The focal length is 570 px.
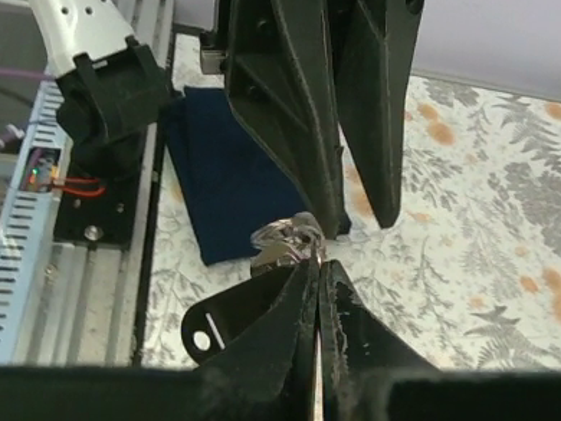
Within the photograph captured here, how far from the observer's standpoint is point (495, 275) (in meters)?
0.630

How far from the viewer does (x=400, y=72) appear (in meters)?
0.194

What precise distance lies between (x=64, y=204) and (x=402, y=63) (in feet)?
1.433

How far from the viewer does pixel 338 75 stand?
0.230 meters

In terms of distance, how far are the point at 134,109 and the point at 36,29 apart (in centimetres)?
32.1

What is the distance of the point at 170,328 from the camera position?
0.511m

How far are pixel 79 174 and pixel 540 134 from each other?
0.630 m

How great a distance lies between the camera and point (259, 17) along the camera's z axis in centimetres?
20.5

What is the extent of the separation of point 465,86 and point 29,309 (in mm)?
649

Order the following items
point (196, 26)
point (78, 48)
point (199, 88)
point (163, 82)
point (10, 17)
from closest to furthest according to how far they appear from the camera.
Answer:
point (78, 48) → point (163, 82) → point (199, 88) → point (10, 17) → point (196, 26)

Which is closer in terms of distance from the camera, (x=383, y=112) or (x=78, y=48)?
(x=383, y=112)

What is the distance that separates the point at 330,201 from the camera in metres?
0.191

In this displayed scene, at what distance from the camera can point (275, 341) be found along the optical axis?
0.090 meters

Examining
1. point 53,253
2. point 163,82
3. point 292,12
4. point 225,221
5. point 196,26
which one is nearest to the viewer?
point 292,12

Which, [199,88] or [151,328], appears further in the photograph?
[199,88]

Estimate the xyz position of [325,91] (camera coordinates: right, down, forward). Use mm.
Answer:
(15, -40, 186)

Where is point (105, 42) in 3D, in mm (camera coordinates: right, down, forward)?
(-142, -137, 467)

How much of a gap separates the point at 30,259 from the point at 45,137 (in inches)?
5.72

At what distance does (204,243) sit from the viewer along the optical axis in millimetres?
557

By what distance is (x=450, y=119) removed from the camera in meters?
0.771

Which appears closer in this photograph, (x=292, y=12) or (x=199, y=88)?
(x=292, y=12)

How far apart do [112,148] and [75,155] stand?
48mm

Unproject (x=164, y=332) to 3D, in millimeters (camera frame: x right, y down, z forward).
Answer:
(-101, 108, 508)
